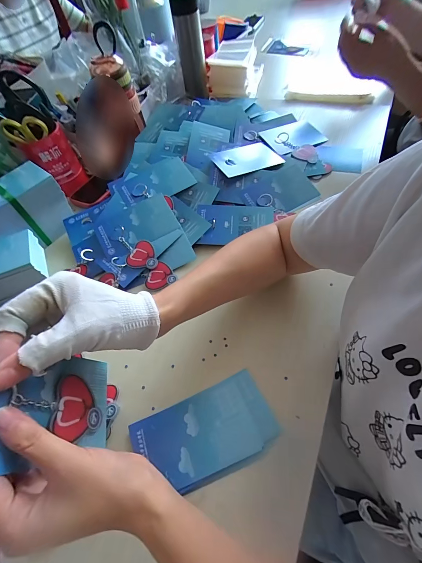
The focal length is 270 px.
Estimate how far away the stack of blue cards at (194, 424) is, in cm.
31.1
